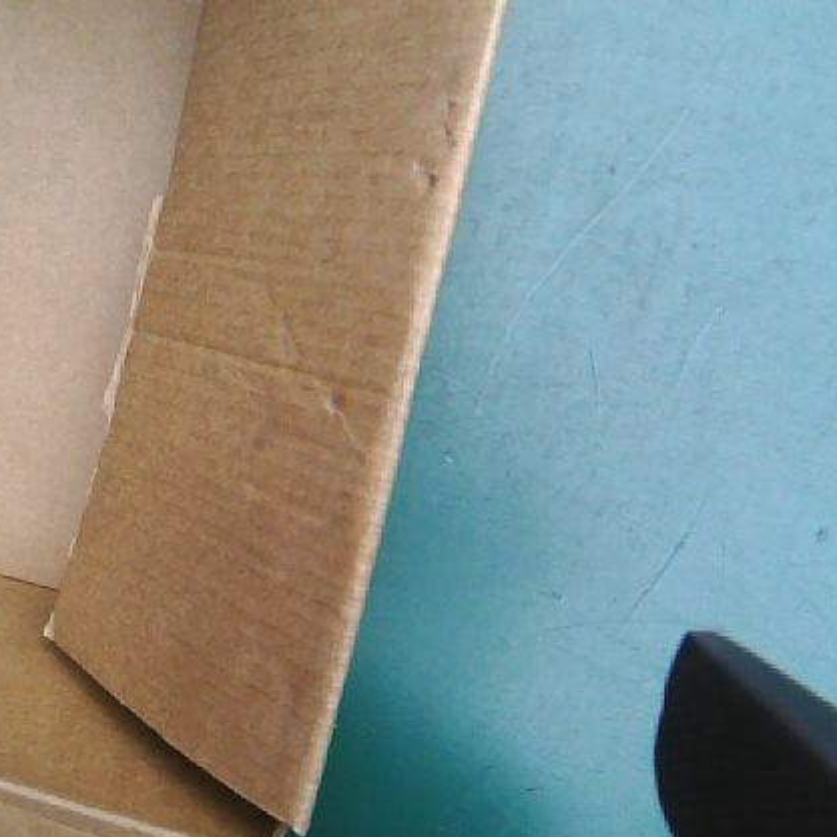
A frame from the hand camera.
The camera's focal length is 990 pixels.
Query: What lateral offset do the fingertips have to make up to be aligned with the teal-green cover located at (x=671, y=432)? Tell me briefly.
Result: It's 0.105 metres right.
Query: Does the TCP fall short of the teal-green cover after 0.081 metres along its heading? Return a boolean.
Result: True
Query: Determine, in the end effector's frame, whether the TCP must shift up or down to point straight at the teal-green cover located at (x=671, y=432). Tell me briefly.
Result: The gripper should go down.
